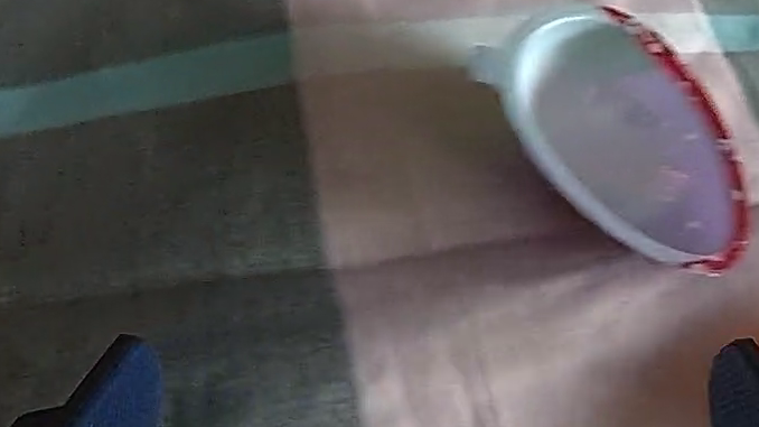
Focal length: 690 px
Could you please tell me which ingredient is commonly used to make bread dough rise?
Yeast
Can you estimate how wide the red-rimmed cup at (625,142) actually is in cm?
7.1
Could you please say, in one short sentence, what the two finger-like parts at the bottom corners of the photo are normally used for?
They are normally used for gripping and holding objects.
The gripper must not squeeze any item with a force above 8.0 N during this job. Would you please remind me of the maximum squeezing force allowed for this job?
8.0 N
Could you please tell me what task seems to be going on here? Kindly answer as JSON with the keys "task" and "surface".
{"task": "handling a round plastic item", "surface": "striped cloth"}
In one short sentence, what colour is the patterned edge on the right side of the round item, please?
The patterned edge is red.
